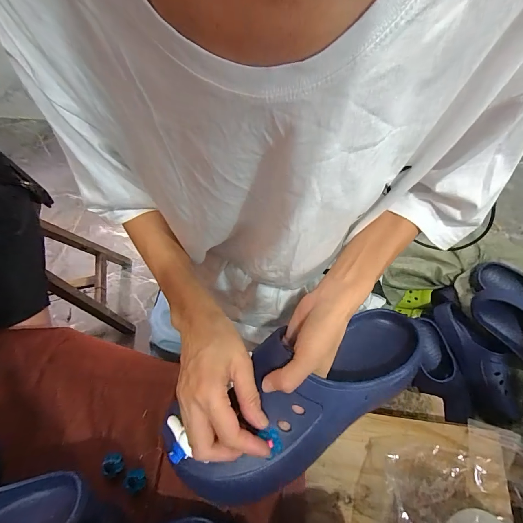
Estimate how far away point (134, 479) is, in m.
0.35
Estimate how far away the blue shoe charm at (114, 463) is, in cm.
36.3
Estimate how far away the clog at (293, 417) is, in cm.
32.1
